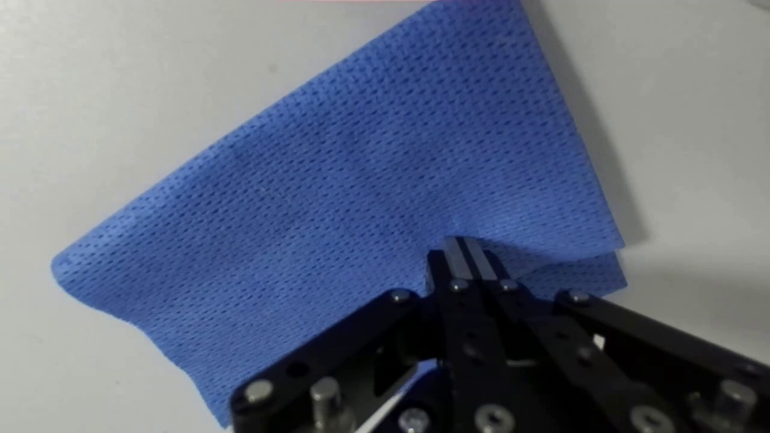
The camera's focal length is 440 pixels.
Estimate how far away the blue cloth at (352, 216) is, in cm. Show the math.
Physical span ≈ 18.4 cm
Endpoints: (111, 314), (575, 126)
Span in the image = sqrt((575 - 111)^2 + (314 - 126)^2) = 501 px
Distance = focal length * physical span / span in the image = 440 * 18.4 / 501 = 16.2 cm
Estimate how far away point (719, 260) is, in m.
0.19
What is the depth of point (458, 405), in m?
0.08
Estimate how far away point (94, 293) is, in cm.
16.2
